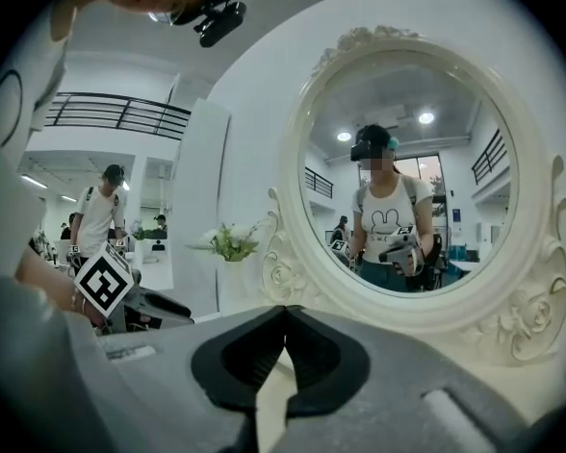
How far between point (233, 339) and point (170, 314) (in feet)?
0.713

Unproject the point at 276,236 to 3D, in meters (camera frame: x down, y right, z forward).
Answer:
(0.025, -0.016, 0.371)

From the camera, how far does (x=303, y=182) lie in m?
0.361

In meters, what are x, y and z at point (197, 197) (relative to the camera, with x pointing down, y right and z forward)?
(-0.165, -0.476, 0.740)

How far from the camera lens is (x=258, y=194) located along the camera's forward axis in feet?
1.668

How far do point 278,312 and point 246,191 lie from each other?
54.2 cm

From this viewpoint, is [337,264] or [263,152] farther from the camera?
[263,152]

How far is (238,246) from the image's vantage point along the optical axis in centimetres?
43.7

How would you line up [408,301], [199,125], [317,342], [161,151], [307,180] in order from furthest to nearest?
[161,151] > [199,125] > [307,180] > [408,301] > [317,342]

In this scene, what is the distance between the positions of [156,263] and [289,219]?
139.1cm

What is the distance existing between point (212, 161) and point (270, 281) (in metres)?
0.794

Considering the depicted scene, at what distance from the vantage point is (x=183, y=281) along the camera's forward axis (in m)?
0.660

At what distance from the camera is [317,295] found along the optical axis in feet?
0.926

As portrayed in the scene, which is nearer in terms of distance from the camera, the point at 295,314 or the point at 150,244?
the point at 295,314

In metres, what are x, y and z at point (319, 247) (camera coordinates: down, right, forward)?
(0.044, 0.075, 0.292)

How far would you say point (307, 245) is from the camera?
0.295 meters

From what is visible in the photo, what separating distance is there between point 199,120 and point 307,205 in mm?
920

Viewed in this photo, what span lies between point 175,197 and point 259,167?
495 millimetres

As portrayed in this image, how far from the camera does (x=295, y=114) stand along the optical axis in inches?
13.55

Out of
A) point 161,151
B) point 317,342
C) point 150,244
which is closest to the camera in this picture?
point 317,342

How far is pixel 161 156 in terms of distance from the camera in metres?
2.114

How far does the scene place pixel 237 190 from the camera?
0.647 metres

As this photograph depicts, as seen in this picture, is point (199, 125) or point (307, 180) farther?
point (199, 125)
